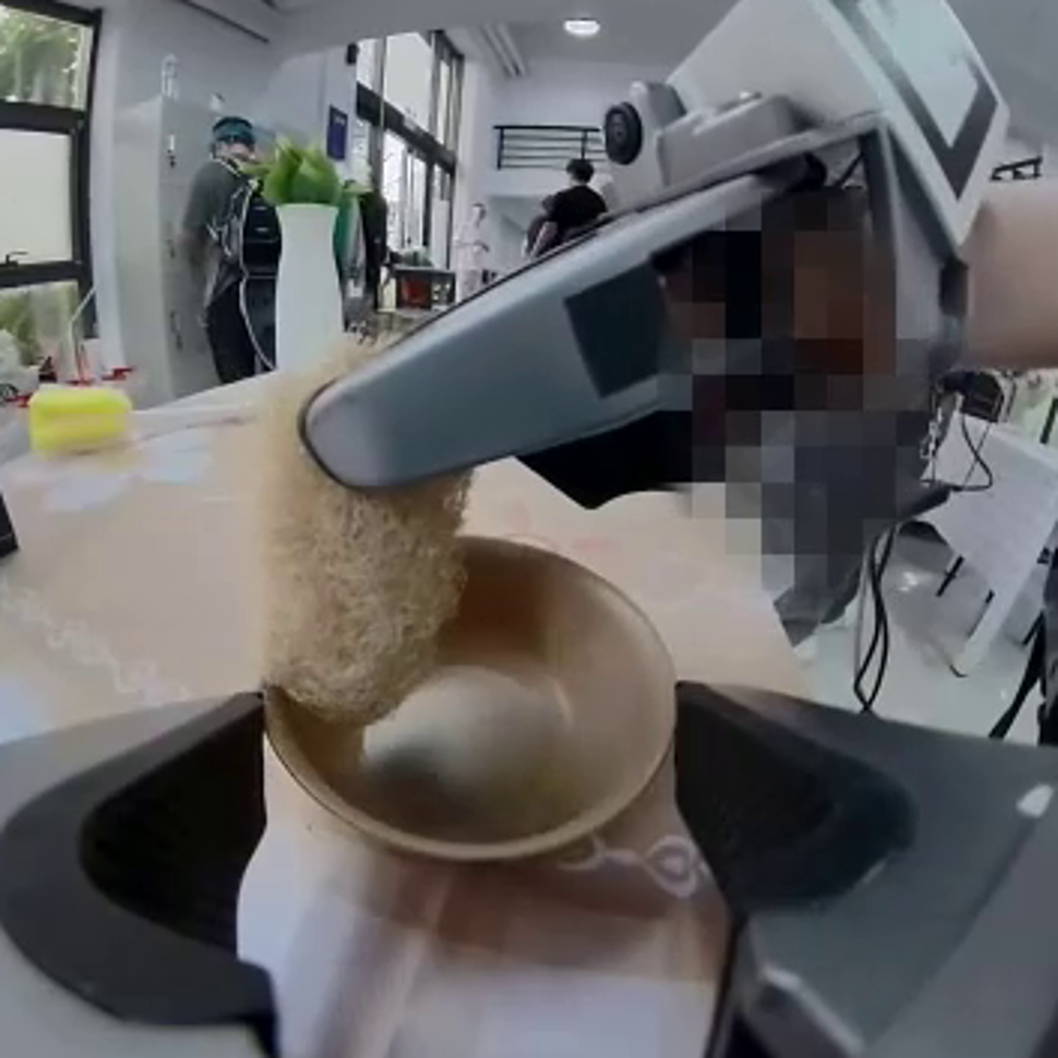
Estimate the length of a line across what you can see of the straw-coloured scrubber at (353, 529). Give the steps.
True size: about 5.6 cm
Edges: (259, 529), (460, 529)
Apparent size = 460 - 259 = 201 px
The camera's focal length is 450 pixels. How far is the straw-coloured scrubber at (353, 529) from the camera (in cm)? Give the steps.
Distance = focal length * true size / apparent size = 450 * 5.6 / 201 = 12.5 cm
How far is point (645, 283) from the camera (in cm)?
8.9
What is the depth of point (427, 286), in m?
4.120
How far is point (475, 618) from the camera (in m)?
0.169
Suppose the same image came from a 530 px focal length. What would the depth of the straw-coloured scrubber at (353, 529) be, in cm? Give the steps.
Distance = focal length * true size / apparent size = 530 * 5.6 / 201 = 14.8 cm
